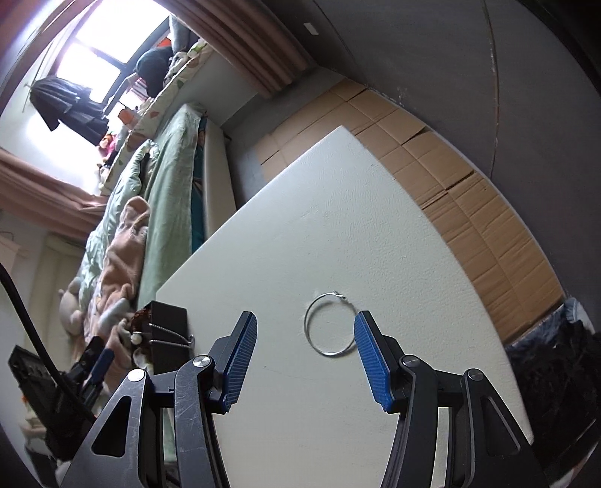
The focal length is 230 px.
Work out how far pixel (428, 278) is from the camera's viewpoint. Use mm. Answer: It's about 148 millimetres away.
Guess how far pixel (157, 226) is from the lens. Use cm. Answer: Its depth is about 53.1 centimetres.
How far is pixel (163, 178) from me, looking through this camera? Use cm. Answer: Maybe 65.4 centimetres.
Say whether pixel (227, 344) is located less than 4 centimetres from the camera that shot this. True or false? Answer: false
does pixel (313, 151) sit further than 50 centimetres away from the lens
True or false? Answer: false
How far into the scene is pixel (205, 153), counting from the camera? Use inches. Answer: Close to 37.6 inches.
